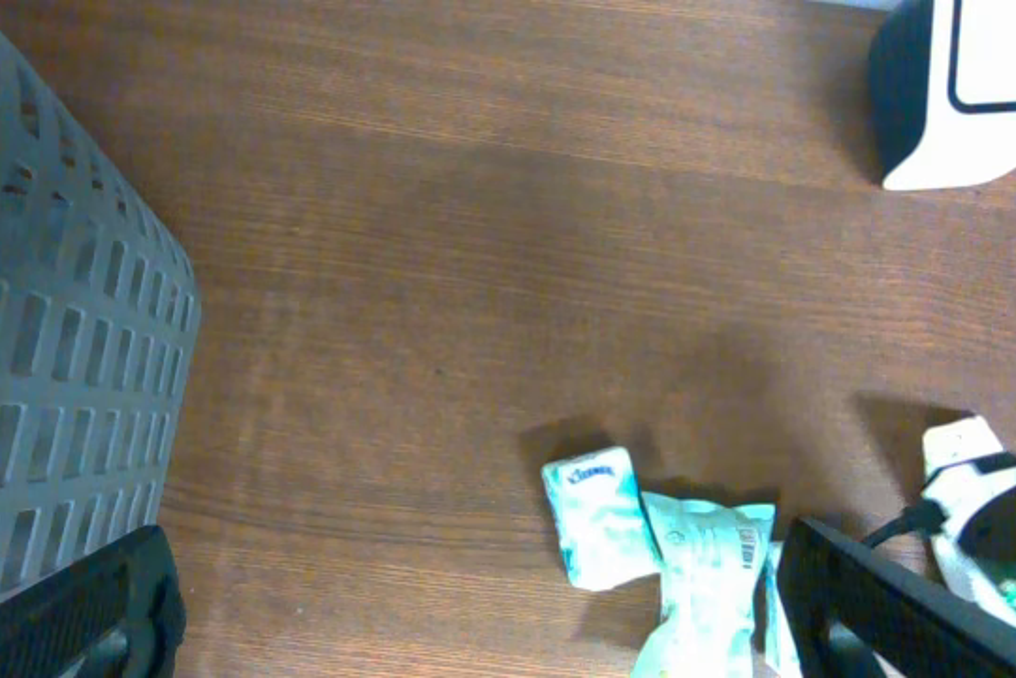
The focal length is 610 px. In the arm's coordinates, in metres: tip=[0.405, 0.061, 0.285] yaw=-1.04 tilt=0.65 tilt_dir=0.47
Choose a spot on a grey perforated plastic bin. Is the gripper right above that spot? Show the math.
Grey perforated plastic bin: at (38, 300)
Spot straight below the gripper: (460, 483)
Gap right in the picture ≈ -0.147 m
Gap up in the picture ≈ 0.067 m
Picture right, in the arm's axes = (cos(yaw), sin(yaw)) = (cos(-1.04), sin(-1.04)) = (0.506, -0.862)
Picture up, in the arm's axes = (-sin(yaw), cos(yaw)) = (0.862, 0.506)
Move = gap right · picture right + gap up · picture up = -0.147 · (0.506, -0.862) + 0.067 · (0.862, 0.506) = (-0.017, 0.161) m
New position = tip + move = (0.405, 0.061) + (-0.017, 0.161) = (0.388, 0.222) m
Length of the move = √((-0.017)² + 0.161²) = 0.162 m
Lined up (within 0.02 m)? 0.162 ≥ 0.02, so no
